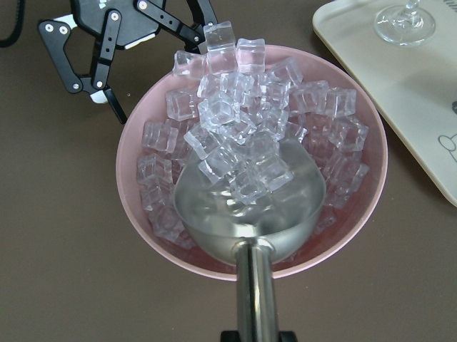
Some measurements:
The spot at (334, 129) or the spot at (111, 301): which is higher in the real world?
spot at (334, 129)
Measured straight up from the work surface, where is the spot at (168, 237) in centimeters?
6.9
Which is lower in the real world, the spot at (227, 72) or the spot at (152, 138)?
spot at (152, 138)
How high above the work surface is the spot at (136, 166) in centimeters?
7.0
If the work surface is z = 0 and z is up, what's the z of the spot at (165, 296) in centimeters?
0.0
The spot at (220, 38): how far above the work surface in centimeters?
12.5
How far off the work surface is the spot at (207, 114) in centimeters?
12.2
